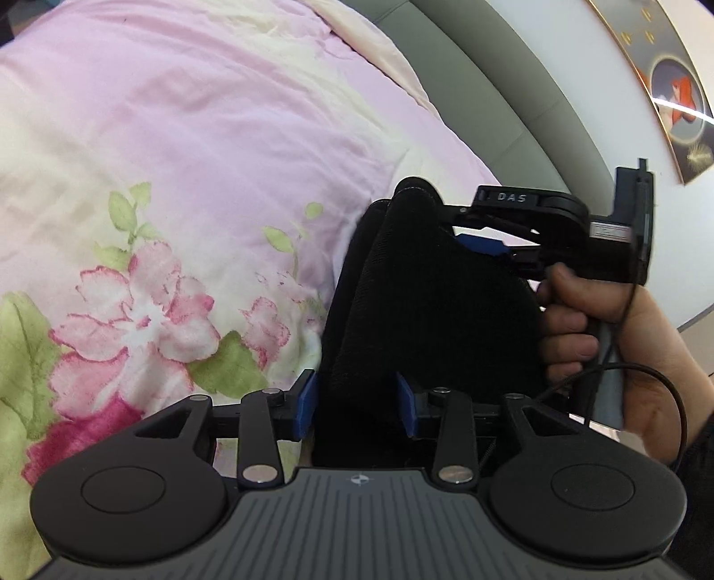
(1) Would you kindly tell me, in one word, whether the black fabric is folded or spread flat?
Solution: Folded
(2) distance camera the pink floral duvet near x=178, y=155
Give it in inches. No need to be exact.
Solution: Around 8 in.
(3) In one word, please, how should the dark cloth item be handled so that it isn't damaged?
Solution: Gently
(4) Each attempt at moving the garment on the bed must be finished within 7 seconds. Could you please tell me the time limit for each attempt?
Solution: 7 seconds
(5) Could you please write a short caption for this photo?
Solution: Two grippers work with a piece of black cloth on a flowery bed.
